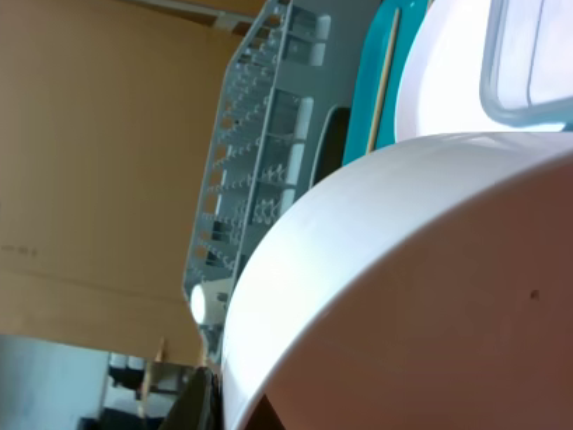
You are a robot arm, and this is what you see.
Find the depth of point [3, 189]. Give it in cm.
93.8cm
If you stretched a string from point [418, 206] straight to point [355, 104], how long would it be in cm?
45.5cm
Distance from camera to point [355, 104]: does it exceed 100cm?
nope
